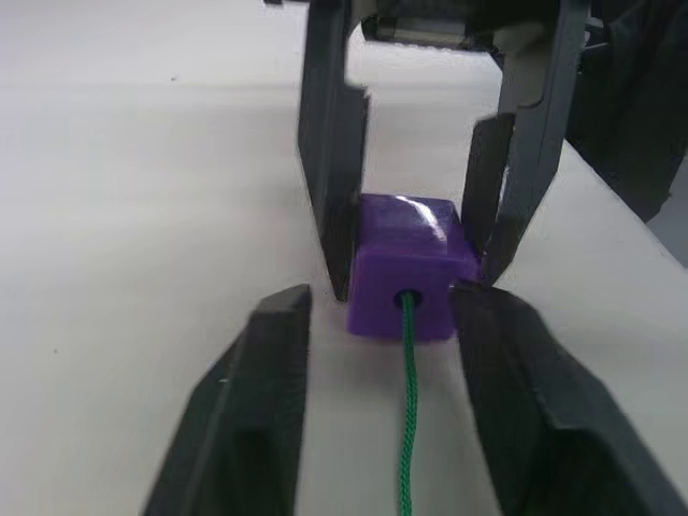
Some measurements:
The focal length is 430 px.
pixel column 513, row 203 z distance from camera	97 millimeters
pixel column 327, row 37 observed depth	91 millimeters
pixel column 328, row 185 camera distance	100 millimeters
